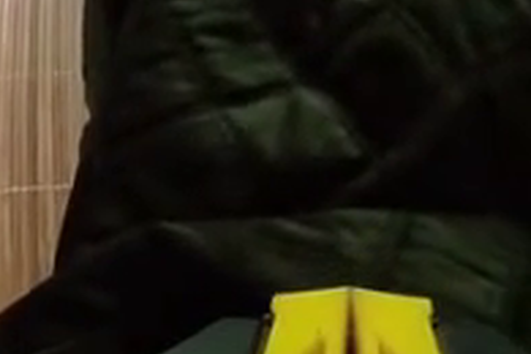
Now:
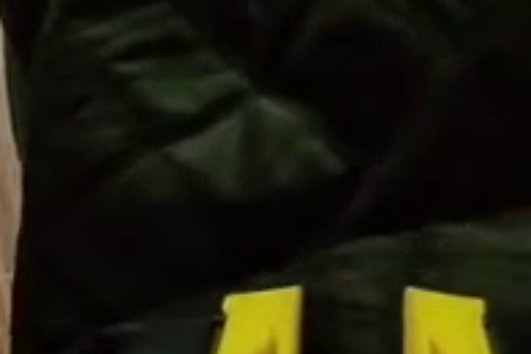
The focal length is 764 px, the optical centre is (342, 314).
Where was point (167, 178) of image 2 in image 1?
[222, 131]
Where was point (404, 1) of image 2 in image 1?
[431, 40]
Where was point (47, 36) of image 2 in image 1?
out of view
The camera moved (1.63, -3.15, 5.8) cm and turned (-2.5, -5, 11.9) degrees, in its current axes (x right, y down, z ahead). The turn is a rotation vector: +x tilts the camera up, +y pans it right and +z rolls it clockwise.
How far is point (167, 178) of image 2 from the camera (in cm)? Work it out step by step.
Same point in image 1: (222, 131)
Lens distortion: small
Without the rotation = (222, 131) rotated by (2.5, 5, -11.9) degrees = (250, 120)
Disparity in x = 250 - 167 = 83 px
Pixels from centre = 250 - 342 = -92 px
Depth = (focal length * move right - pixels from centre * move ahead) / disparity = (764 * 1.63 - (-92) * 5.8) / 83 = (1245.32 - (-533.6)) / 83 = 1778.92 / 83 = 21.4 cm
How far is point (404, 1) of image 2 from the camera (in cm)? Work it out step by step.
Same point in image 1: (431, 40)
Lens distortion: too large to triangulate
Estimated depth ~ 21.1 cm
